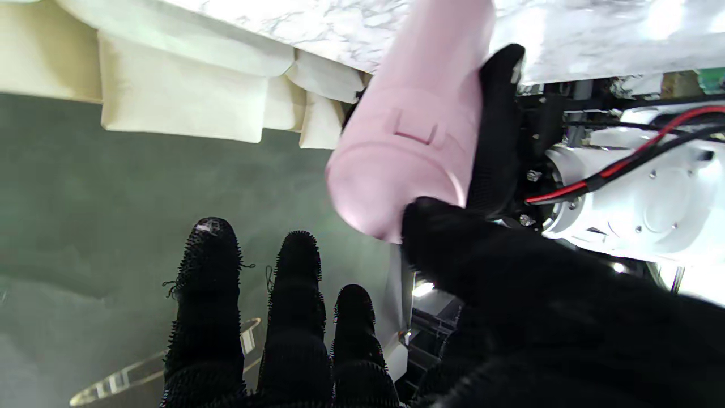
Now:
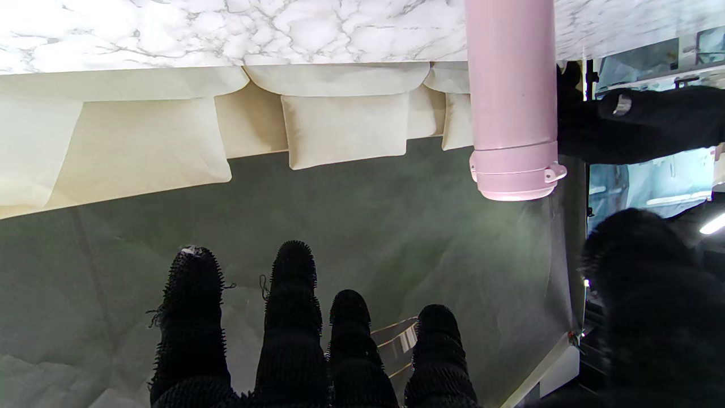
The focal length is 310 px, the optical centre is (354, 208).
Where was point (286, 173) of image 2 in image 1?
[95, 131]
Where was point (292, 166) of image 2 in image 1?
[106, 125]
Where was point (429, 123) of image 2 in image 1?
[288, 116]
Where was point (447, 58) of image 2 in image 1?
[306, 45]
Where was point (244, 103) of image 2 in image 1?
[34, 23]
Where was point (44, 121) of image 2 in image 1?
out of view
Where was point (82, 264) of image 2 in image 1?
out of view
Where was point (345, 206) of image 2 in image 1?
[178, 187]
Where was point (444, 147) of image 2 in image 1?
[301, 145]
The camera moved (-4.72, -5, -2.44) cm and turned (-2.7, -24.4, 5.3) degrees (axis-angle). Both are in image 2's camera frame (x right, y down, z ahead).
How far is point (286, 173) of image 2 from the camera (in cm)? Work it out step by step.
In image 1: (95, 131)
Lens distortion: small
Without the rotation = (95, 131) rotated by (2.7, 24.4, -5.3) degrees = (262, 147)
Shift in y = 147 - 173 = -26 px
Pixels from centre = 147 - 208 = -61 px
Depth = (focal length * move down - pixels from centre * move ahead) / shift = (310 * (-5) - (-61) * (-2.44)) / (-26) = (-1550 - 148.84) / (-26) = -1698.84 / (-26) = 65.3 cm
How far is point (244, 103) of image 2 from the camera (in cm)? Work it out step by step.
In image 1: (34, 23)
Lens distortion: too large to triangulate
Estimated depth: about 57.6 cm
